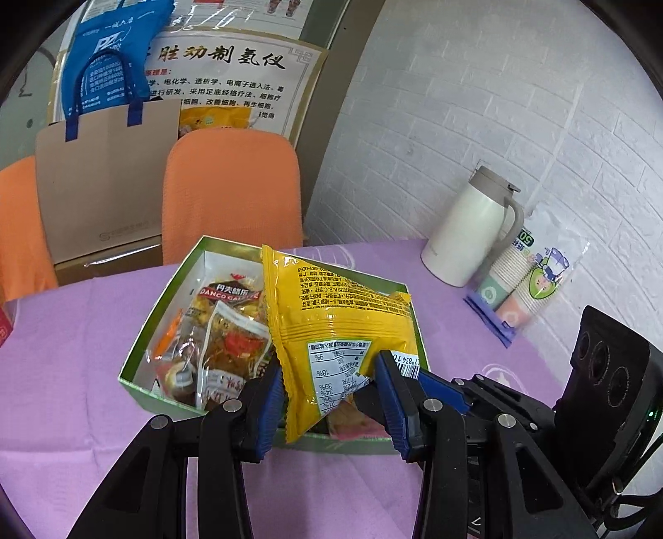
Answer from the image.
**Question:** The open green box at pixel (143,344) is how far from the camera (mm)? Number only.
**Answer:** 173

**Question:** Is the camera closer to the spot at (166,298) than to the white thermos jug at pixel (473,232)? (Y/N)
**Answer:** Y.

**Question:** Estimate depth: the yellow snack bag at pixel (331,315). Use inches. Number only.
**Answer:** 4.4

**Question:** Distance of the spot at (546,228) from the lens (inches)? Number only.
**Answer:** 13.4

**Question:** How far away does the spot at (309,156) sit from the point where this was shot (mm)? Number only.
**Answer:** 908

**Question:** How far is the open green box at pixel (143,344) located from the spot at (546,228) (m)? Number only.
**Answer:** 0.605

